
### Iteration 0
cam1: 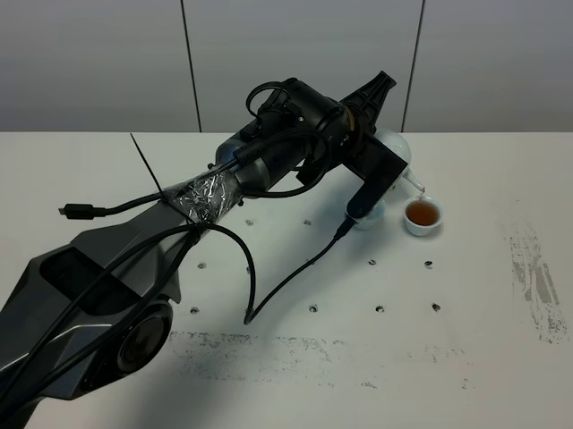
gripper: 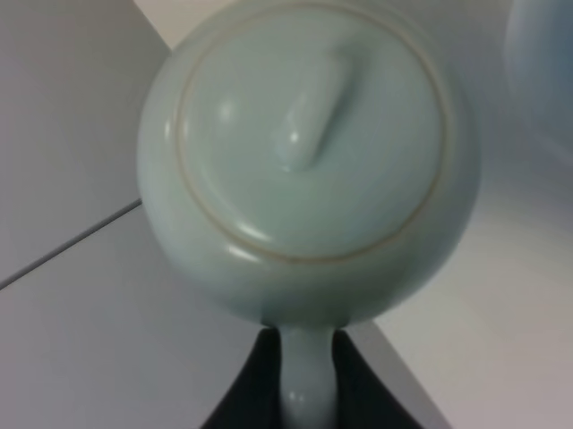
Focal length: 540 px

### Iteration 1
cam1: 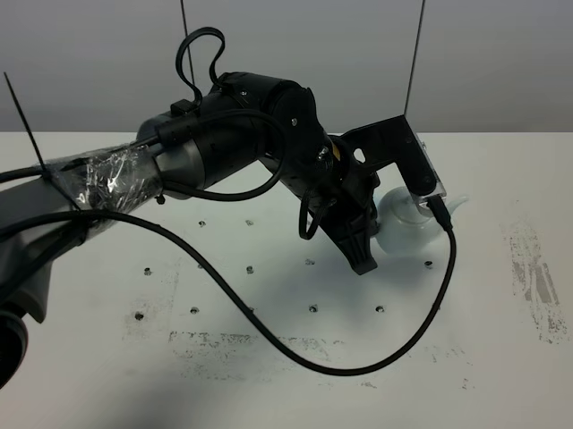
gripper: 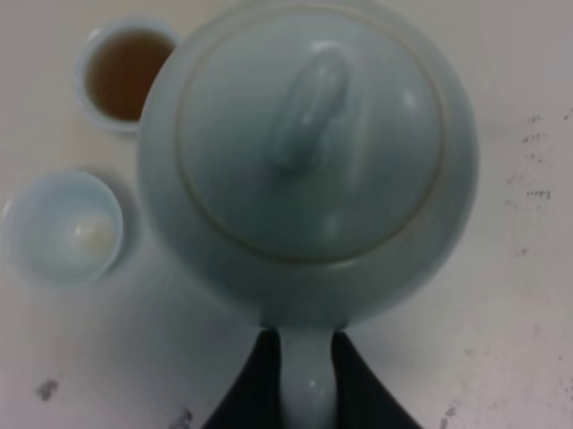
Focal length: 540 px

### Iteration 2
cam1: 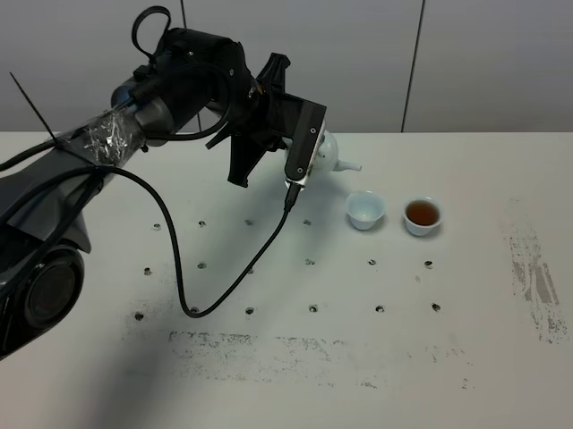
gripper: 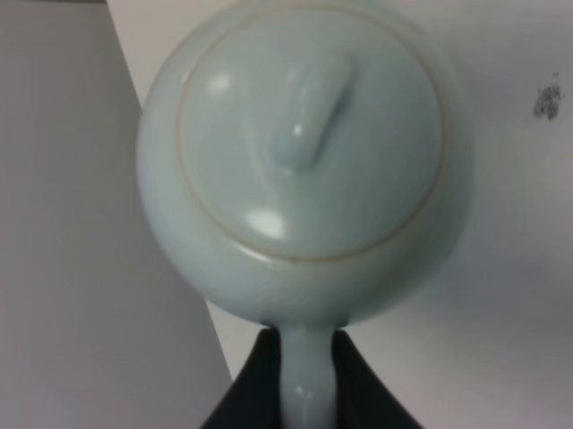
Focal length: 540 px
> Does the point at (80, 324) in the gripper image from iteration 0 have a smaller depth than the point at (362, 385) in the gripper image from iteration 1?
no
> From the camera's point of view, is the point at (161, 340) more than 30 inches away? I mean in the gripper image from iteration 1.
no
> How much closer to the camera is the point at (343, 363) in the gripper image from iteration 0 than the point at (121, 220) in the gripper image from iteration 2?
13.5 inches
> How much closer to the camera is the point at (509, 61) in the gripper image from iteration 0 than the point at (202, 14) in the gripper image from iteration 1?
4.7 inches
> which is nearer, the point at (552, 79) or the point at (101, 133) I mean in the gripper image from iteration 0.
the point at (552, 79)
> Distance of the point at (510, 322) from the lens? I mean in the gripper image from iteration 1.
approximately 10.1 inches
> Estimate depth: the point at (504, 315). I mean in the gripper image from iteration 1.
approximately 10.1 inches
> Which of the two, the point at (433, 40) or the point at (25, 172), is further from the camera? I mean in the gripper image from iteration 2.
the point at (25, 172)
